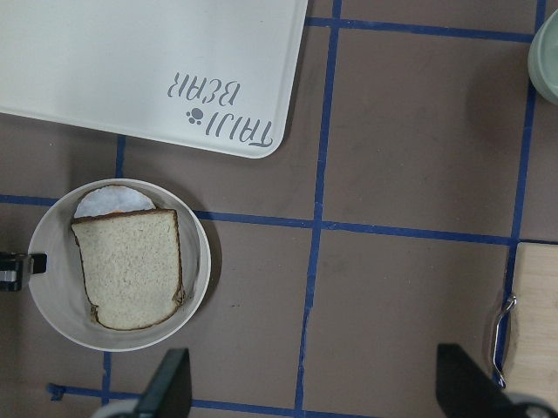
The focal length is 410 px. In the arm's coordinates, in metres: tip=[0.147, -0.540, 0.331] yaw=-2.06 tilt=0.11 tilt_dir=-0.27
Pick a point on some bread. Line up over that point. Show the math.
Bread: at (128, 248)
Where the gripper would land: (298, 255)
Error right in the image ≈ -0.201 m
Error up in the image ≈ 0.015 m
Image right, in the arm's axes = (cos(yaw), sin(yaw)) = (cos(-2.06), sin(-2.06)) = (-0.470, -0.883)
Image up, in the arm's axes = (-sin(yaw), cos(yaw)) = (0.883, -0.470)
Move = error right · image right + error up · image up = -0.201 · (-0.470, -0.883) + 0.015 · (0.883, -0.470) = (0.108, 0.170) m
New position = tip + move = (0.147, -0.540) + (0.108, 0.170) = (0.255, -0.370) m
Distance to move = √(0.108² + 0.170²) = 0.201 m
Lined up before moving (within 0.02 m)? 0.201 ≥ 0.02, so no
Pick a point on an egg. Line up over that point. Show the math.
Egg: at (109, 199)
Where the gripper would land: (298, 255)
Error right in the image ≈ -0.224 m
Error up in the image ≈ 0.073 m
Image right, in the arm's axes = (cos(yaw), sin(yaw)) = (cos(-2.06), sin(-2.06)) = (-0.470, -0.883)
Image up, in the arm's axes = (-sin(yaw), cos(yaw)) = (0.883, -0.470)
Move = error right · image right + error up · image up = -0.224 · (-0.470, -0.883) + 0.073 · (0.883, -0.470) = (0.170, 0.163) m
New position = tip + move = (0.147, -0.540) + (0.170, 0.163) = (0.317, -0.377) m
Distance to move = √(0.170² + 0.163²) = 0.236 m
Lined up before moving (within 0.02 m)? 0.236 ≥ 0.02, so no
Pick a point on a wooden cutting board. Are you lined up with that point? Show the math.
Wooden cutting board: at (532, 360)
Where the gripper would land: (298, 255)
Error right in the image ≈ 0.274 m
Error up in the image ≈ -0.131 m
Image right, in the arm's axes = (cos(yaw), sin(yaw)) = (cos(-2.06), sin(-2.06)) = (-0.470, -0.883)
Image up, in the arm's axes = (-sin(yaw), cos(yaw)) = (0.883, -0.470)
Move = error right · image right + error up · image up = 0.274 · (-0.470, -0.883) + (-0.131) · (0.883, -0.470) = (-0.244, -0.180) m
New position = tip + move = (0.147, -0.540) + (-0.244, -0.180) = (-0.097, -0.720) m
Distance to move = √((-0.244)² + (-0.180)²) = 0.303 m
Lined up (within 0.02 m)? 0.303 ≥ 0.02, so no
